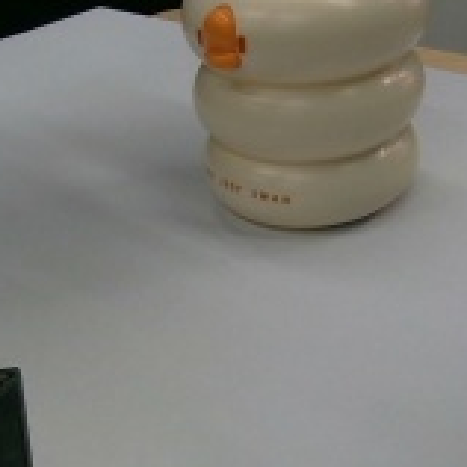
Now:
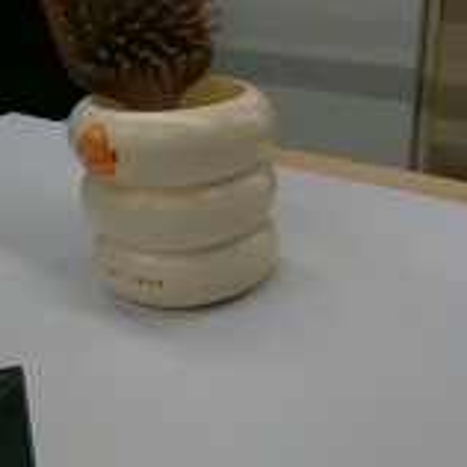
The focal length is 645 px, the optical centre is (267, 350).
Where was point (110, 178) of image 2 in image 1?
[233, 73]
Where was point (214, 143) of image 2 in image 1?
[358, 28]
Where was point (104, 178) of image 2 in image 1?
[226, 73]
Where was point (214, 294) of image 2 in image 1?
[344, 213]
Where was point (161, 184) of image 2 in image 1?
[292, 81]
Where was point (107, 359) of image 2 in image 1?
[226, 286]
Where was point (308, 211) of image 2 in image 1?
[440, 116]
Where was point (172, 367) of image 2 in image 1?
[300, 299]
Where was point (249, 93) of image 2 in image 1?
out of view
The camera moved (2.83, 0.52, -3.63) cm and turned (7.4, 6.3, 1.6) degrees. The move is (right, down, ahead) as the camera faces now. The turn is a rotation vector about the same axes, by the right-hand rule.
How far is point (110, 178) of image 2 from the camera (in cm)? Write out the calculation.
Same point in image 1: (233, 73)
Lens distortion: small
With the camera's turn undone = (233, 73) rotated by (-7.4, -6.3, -1.6) degrees = (158, 166)
Parallax in x = 158 - 110 = 48 px
Pixels from centre = 158 - 267 = -109 px
Depth = (focal length * move right - pixels from centre * move ahead) / parallax = (645 * 2.83 - (-109) * (-3.63)) / 48 = (1825.35 - 395.67) / 48 = 1429.68 / 48 = 29.8 cm
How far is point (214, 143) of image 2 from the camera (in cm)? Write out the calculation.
Same point in image 1: (358, 28)
Lens distortion: small
With the camera's turn undone = (358, 28) rotated by (-7.4, -6.3, -1.6) degrees = (276, 127)
Parallax in x = 276 - 214 = 62 px
Pixels from centre = 276 - 267 = 9 px
Depth = (focal length * move right - pixels from centre * move ahead) / parallax = (645 * 2.83 - 9 * (-3.63)) / 62 = (1825.35 - (-32.67)) / 62 = 1858.02 / 62 = 30.0 cm
